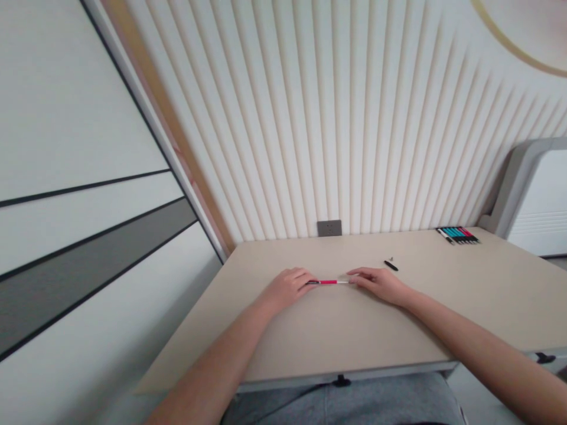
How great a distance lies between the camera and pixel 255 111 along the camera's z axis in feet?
1.598

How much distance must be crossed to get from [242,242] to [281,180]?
0.354 meters

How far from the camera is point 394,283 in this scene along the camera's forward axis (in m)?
0.341

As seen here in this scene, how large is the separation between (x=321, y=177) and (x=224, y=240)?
1.560 ft

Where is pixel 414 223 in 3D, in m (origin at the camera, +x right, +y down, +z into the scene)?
(0.500, 0.058, 0.628)

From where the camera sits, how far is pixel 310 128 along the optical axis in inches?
19.37

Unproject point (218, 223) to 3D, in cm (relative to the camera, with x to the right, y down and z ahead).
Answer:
(-21.6, 5.2, 72.7)

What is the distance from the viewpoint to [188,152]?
0.579 metres

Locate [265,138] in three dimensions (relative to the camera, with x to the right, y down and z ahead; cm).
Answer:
(-4.4, -26.5, 52.2)

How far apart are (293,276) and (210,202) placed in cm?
42.5

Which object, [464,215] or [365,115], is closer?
[365,115]

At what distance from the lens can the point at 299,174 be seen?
1.875 ft

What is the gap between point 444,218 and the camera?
60.0 cm

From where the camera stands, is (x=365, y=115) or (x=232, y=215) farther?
(x=232, y=215)

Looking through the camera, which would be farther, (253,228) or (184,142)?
(253,228)

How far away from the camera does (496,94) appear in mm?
364

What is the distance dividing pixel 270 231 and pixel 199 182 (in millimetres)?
301

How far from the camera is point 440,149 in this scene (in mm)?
467

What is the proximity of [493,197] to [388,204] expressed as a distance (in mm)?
385

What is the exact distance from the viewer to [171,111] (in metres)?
0.514

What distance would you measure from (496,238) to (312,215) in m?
0.683
